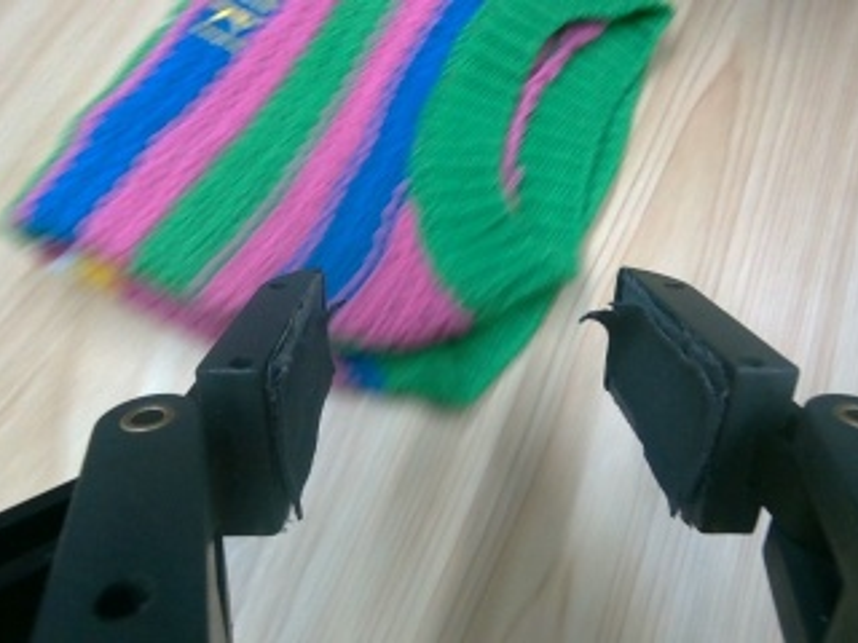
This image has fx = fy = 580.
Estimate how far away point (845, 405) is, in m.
0.07
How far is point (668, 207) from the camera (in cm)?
15.2
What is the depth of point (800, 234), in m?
0.15
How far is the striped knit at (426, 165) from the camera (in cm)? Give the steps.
True size ≈ 13.5 cm
Edge pixels: (127, 64), (592, 222)
Size in the image = √((592 − 127)² + (222 − 64)²) = 491 px
Distance from the camera = focal length × true size ÷ size in the image = 580 × 13.5 ÷ 491 = 15.9 cm
